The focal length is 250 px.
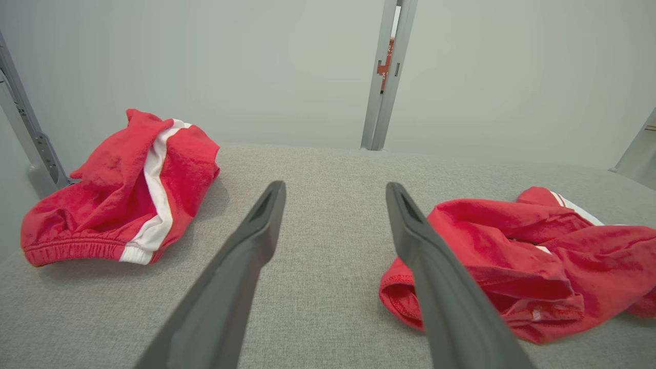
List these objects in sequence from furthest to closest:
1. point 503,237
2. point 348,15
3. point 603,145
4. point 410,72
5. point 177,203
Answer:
point 603,145, point 410,72, point 348,15, point 177,203, point 503,237

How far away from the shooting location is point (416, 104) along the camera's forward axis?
2.428ft

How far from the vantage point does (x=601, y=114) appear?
78.3 cm

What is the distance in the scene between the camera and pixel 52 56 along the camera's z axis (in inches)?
23.74

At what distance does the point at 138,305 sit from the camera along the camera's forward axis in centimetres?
19.3

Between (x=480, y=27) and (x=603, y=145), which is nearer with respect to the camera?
(x=480, y=27)

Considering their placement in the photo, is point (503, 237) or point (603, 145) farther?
point (603, 145)

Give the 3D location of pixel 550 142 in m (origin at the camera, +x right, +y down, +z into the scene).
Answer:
(0.756, -0.118, 0.826)

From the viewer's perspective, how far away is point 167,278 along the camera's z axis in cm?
21.4

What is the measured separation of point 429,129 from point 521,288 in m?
0.672

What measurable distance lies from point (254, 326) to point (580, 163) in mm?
1210

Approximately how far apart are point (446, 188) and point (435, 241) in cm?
33.0

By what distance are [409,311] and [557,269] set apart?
0.109 m

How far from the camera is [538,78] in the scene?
0.716m

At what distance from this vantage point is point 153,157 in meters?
0.240

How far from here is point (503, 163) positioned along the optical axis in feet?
1.557

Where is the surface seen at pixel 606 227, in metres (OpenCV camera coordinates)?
(0.237, 0.044, 0.202)

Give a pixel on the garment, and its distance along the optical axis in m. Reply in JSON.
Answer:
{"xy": [512, 246], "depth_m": 0.191}
